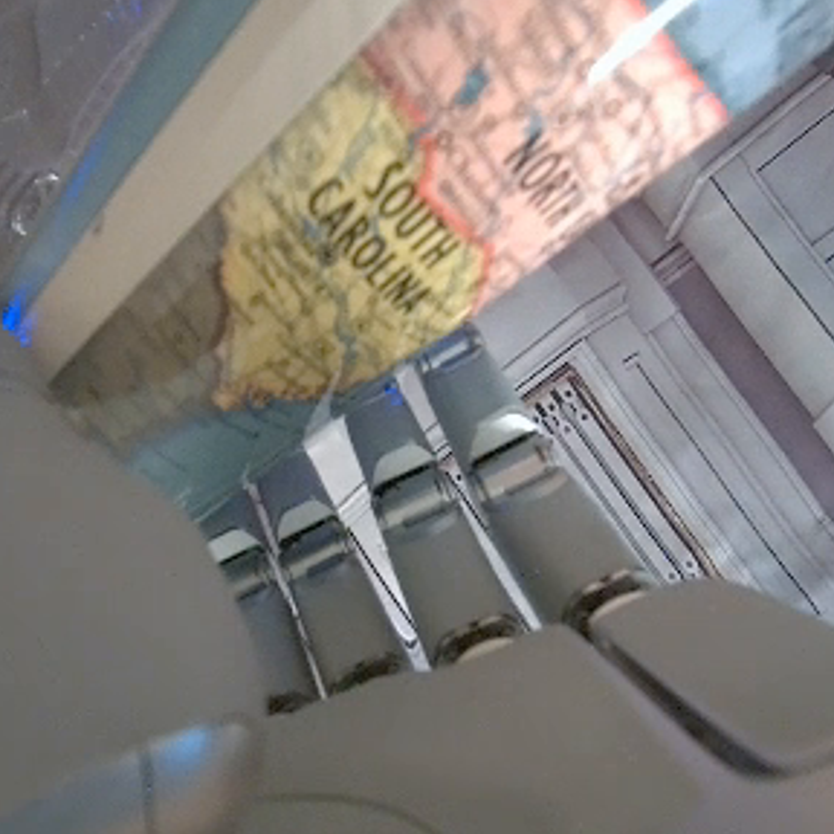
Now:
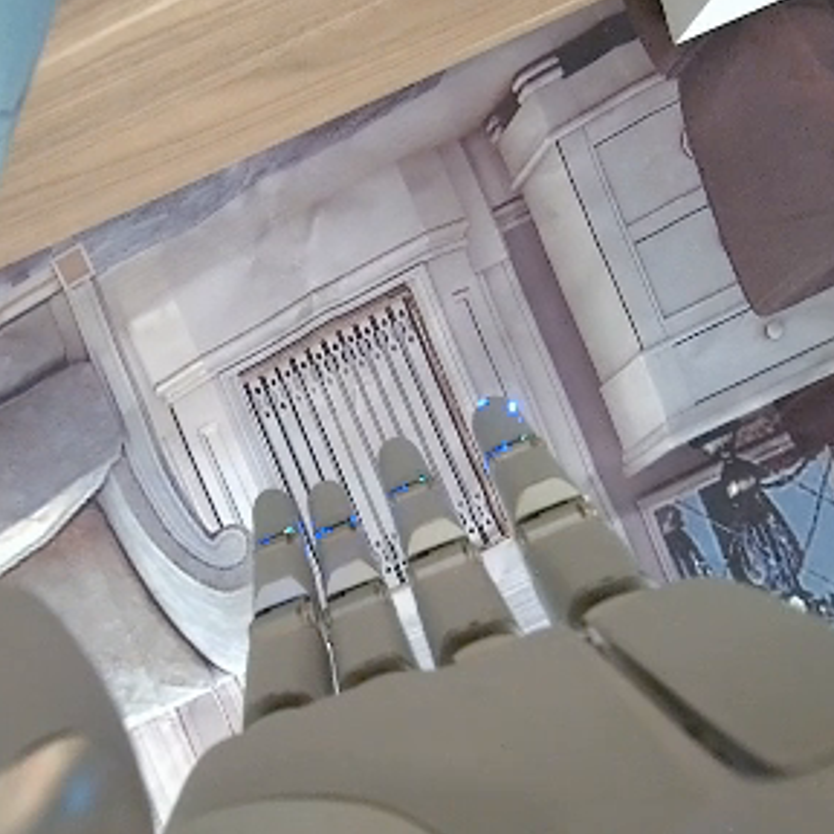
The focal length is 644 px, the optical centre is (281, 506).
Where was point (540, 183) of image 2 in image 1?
[699, 225]
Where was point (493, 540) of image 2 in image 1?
hidden
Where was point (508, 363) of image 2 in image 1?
[697, 419]
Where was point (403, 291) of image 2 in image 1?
[567, 370]
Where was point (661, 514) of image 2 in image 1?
out of view
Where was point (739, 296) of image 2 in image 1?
out of view
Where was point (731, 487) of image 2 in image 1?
out of view
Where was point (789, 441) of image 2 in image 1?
out of view
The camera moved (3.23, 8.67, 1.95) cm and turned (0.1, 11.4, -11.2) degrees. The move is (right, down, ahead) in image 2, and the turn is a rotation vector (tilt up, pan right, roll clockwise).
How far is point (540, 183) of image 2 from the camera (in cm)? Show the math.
Match in image 1: (699, 225)
Lens distortion: small, but non-square pixels can throw off triangulation
Depth ≈ 45.2 cm
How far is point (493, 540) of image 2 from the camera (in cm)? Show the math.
Match in image 1: hidden, so can't triangulate
Depth ≈ 46.7 cm
